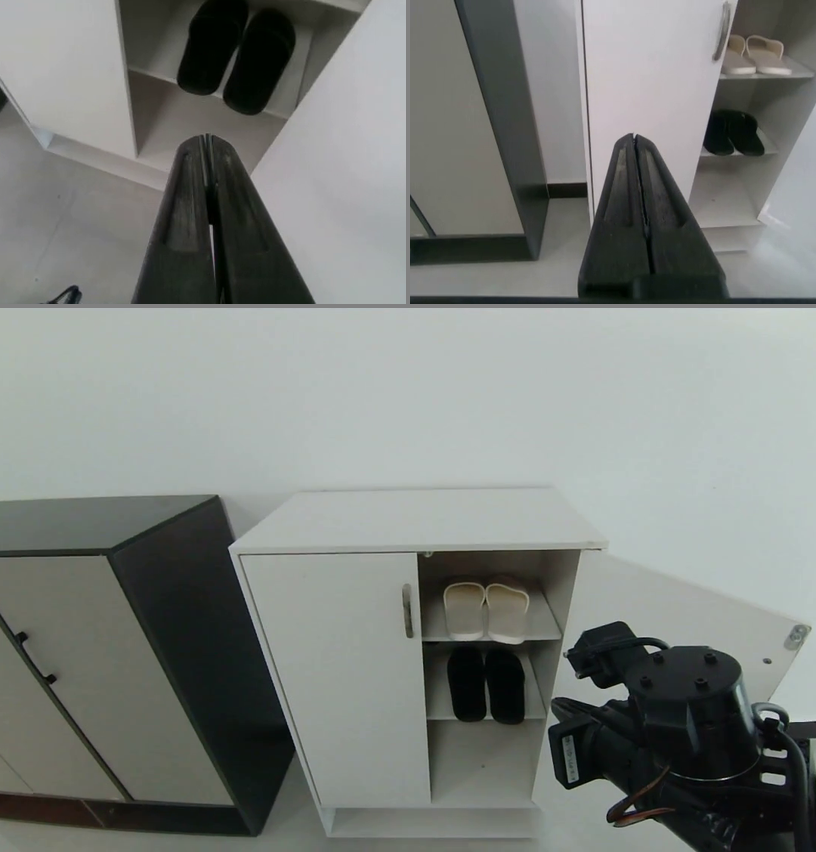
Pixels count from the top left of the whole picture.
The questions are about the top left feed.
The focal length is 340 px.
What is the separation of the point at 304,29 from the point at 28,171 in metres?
0.790

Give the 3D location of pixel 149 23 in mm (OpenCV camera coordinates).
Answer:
(-104, -250, 660)

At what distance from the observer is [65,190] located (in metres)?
0.921

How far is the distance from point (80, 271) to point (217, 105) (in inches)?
22.09

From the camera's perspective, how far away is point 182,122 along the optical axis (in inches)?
34.40

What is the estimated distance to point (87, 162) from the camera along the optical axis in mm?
947

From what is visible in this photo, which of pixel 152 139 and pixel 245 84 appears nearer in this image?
pixel 245 84

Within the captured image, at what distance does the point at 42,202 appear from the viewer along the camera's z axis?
90.3cm

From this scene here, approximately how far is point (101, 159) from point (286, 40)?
1.943 feet

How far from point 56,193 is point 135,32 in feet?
1.688

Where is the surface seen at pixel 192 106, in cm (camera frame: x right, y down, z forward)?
(-2.9, -11.8, 89.0)

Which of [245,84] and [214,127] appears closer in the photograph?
[245,84]

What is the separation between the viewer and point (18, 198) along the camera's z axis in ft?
2.952

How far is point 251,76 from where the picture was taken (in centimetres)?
60.6

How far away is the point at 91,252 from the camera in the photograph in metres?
0.874

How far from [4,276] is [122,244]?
311 millimetres

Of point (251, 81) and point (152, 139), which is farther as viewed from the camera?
point (152, 139)

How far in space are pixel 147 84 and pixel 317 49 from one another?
1.468ft

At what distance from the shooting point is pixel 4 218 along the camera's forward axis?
2.884 ft

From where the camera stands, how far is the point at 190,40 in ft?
2.068

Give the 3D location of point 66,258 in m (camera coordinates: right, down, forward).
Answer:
(-0.361, 0.282, 0.861)
